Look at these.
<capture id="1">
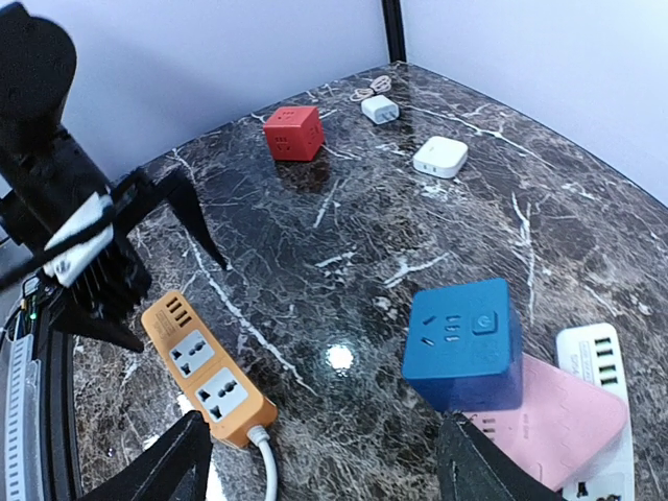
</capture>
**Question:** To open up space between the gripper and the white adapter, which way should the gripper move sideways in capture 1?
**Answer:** left

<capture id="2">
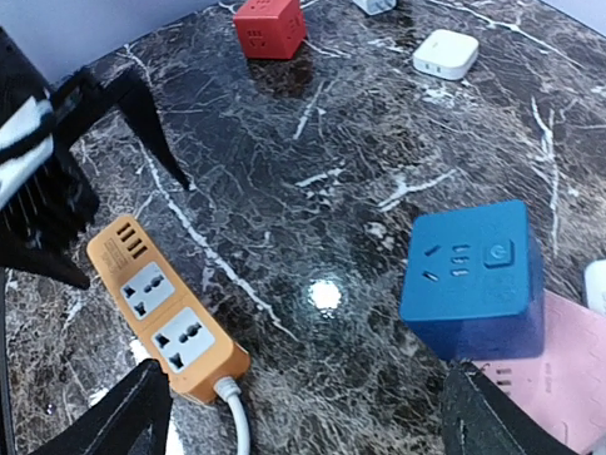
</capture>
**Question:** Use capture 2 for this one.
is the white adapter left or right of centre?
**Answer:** right

